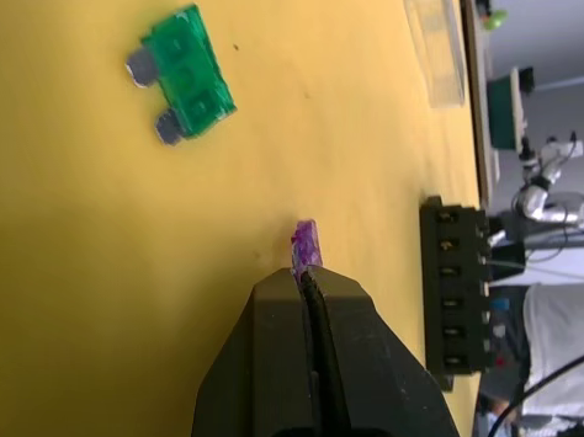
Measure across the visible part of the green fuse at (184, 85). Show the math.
True size ≈ 1.9 cm
Edge pixels: (155, 23), (206, 130)
Apparent size = √((206 − 155)² + (130 − 23)²) = 119 px
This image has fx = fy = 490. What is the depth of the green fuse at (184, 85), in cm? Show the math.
Distance from the camera = focal length × true size / apparent size = 490 × 1.9 / 119 = 7.8 cm
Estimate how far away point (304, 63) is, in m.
0.13
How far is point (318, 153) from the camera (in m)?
0.14
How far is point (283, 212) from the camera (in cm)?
11.4
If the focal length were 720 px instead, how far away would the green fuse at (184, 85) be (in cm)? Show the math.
Distance from the camera = focal length × true size / apparent size = 720 × 1.9 / 119 = 11.5 cm
